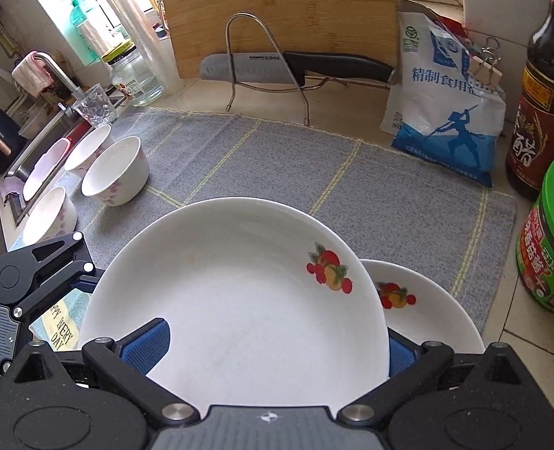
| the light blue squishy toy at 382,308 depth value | No light blue squishy toy in view |
| white plate position in the image | 238,299 |
| 3D distance between the point at 309,38 and the point at 249,8 | 0.092 meters |
| grey cloth pixel | 320,168 |
